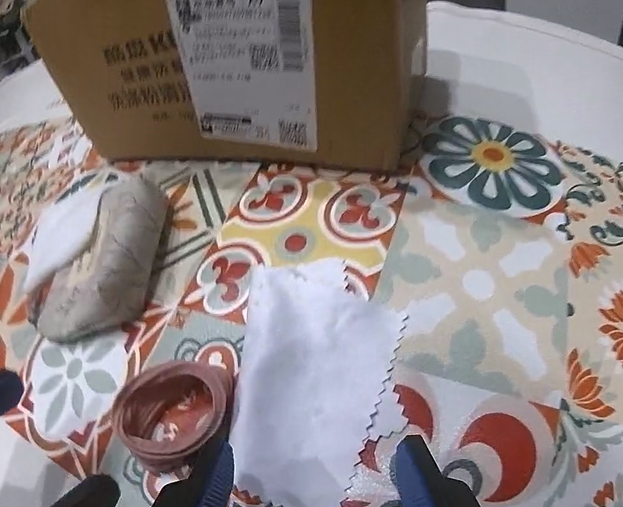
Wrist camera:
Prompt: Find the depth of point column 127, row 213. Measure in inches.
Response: 7.6in

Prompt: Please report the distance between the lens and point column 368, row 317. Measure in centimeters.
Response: 16.6cm

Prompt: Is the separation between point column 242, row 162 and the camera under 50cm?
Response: yes

